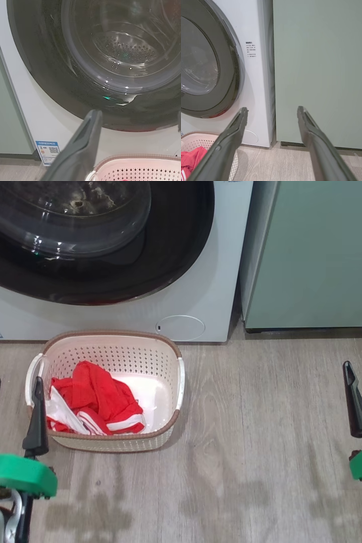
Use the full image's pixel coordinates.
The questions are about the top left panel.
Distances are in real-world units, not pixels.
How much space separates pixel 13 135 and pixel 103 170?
295 millimetres

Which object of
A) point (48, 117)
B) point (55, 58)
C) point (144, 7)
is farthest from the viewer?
point (48, 117)

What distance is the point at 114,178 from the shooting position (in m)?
0.573

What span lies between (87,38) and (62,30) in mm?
58

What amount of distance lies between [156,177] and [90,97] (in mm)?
307

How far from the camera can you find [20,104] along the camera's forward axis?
59.5 centimetres

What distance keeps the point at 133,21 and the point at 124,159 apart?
1.205 ft

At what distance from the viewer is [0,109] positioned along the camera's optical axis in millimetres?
618

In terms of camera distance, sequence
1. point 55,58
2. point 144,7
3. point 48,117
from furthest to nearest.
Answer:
point 48,117, point 55,58, point 144,7

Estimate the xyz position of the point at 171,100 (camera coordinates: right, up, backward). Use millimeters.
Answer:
(188, -24, -441)

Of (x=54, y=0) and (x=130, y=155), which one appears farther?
(x=130, y=155)

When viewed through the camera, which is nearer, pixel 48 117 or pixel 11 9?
pixel 11 9

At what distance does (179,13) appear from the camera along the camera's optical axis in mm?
382

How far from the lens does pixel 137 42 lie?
17.86 inches

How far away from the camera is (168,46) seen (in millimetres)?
431

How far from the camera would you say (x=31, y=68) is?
19.05 inches

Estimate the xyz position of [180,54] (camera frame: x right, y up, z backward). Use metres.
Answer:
(0.201, 0.084, -0.419)

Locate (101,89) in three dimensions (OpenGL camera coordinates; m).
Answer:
(0.028, 0.002, -0.499)

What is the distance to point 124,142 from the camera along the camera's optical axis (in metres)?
0.591

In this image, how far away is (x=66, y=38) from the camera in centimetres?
47.2

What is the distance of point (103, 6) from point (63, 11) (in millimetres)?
85

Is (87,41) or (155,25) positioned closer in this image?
(155,25)
